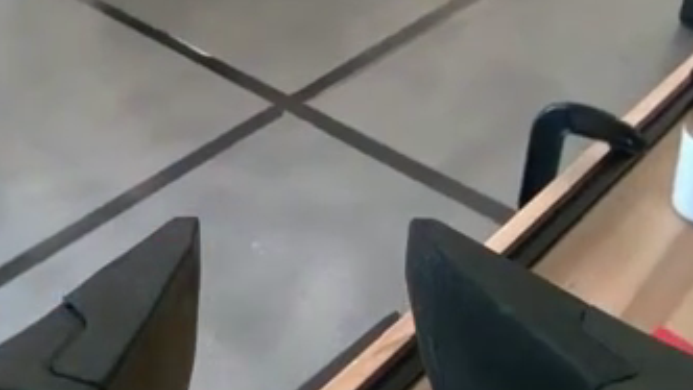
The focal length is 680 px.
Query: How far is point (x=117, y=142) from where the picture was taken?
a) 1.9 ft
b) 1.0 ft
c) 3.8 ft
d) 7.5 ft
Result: d) 7.5 ft
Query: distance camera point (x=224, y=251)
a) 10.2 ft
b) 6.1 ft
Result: b) 6.1 ft
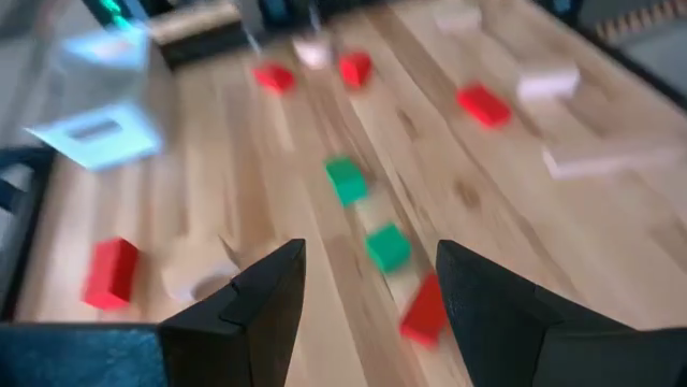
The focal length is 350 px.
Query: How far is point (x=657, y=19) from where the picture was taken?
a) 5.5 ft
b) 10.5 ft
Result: a) 5.5 ft
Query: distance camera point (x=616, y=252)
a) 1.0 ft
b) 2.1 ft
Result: a) 1.0 ft
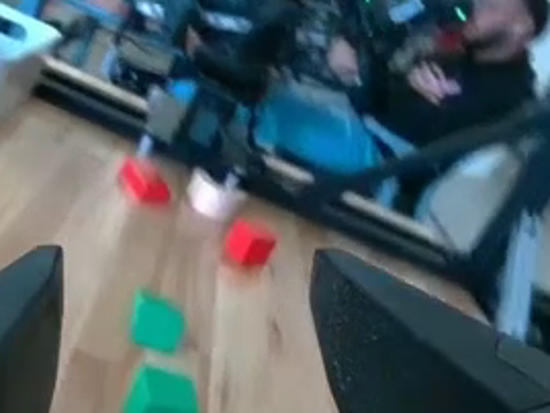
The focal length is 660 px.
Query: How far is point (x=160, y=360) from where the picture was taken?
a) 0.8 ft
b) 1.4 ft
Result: b) 1.4 ft
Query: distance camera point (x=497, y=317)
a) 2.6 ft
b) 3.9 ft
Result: a) 2.6 ft
